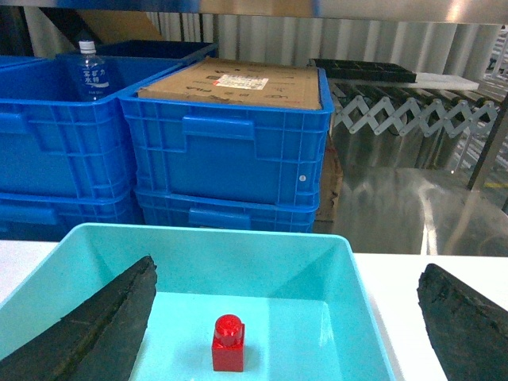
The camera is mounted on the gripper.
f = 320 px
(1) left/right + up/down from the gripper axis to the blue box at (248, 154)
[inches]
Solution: The gripper should go 1.3 inches left and 4.5 inches down.
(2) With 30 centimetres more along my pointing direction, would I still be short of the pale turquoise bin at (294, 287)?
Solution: no
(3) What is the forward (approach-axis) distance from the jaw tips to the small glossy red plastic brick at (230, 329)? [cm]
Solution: I'd say 12.4 centimetres.
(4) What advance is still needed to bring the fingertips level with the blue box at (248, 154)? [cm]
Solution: About 37.5 centimetres, forward only.
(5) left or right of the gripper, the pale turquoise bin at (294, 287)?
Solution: Easy: right.
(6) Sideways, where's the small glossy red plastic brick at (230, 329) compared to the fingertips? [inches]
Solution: Just about 1.5 inches left.
